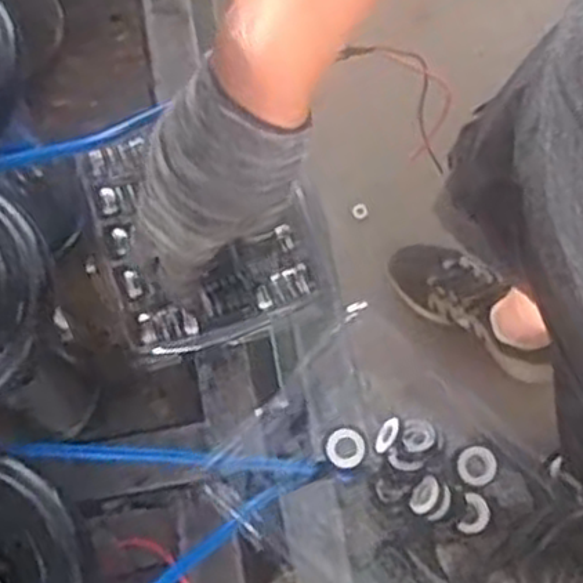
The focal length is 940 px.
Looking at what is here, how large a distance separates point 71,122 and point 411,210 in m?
0.913

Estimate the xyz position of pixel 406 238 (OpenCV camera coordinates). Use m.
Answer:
(0.186, -0.086, 1.503)

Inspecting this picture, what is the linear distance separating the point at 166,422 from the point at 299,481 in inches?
3.83

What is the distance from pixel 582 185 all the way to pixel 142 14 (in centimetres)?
40.3

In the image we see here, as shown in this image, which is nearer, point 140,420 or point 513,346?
point 140,420

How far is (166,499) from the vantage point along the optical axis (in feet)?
1.925

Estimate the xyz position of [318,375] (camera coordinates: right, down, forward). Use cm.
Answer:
(1.7, 5.3, 59.8)

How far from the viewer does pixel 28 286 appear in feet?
1.426

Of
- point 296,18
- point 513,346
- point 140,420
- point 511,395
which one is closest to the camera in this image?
point 296,18

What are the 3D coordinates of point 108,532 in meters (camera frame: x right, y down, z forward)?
(-0.113, 0.149, 0.584)

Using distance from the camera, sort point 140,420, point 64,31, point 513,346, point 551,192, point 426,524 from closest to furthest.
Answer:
point 551,192 < point 426,524 < point 140,420 < point 64,31 < point 513,346

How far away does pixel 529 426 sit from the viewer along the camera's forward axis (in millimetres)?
1421

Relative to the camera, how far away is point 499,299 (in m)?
1.298

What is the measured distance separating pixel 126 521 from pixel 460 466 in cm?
20.9

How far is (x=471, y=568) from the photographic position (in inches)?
19.94

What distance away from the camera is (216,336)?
59.4 cm

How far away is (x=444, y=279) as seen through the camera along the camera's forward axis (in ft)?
4.487

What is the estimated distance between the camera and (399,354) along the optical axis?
4.969 ft

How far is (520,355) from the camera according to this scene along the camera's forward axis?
130.4 cm

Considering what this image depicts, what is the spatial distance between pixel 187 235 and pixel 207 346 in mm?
112

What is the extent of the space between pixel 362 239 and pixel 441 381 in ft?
0.849

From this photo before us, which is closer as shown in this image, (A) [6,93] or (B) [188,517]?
(A) [6,93]

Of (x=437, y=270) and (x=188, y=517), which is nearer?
(x=188, y=517)
